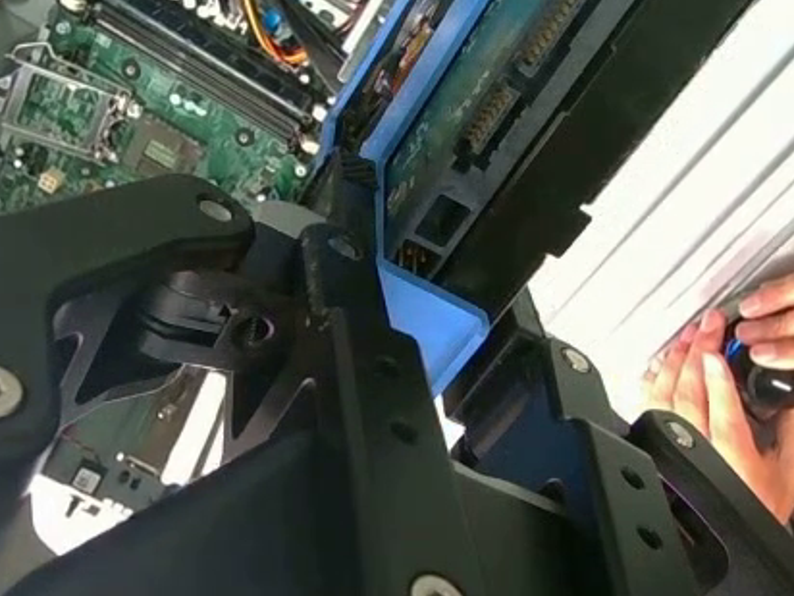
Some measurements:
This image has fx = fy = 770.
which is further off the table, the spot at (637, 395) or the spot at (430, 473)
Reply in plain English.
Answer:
Of the spot at (637, 395) and the spot at (430, 473), the spot at (430, 473) is higher.
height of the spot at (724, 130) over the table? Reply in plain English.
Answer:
Relative to the table, the height of the spot at (724, 130) is 0.000 m.
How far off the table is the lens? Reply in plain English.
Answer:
The lens's height over the table is 0.442 m.
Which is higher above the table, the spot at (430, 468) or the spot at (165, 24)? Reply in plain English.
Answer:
Of the spot at (430, 468) and the spot at (165, 24), the spot at (430, 468) is higher.
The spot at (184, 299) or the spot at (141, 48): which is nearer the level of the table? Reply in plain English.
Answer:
Of the spot at (184, 299) and the spot at (141, 48), the spot at (141, 48) is lower.
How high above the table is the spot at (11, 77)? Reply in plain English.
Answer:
The spot at (11, 77) is 0.039 m above the table.
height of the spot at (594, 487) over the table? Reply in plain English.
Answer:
The spot at (594, 487) is 0.376 m above the table.
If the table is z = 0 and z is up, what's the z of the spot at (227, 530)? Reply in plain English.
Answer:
The spot at (227, 530) is 0.395 m above the table.
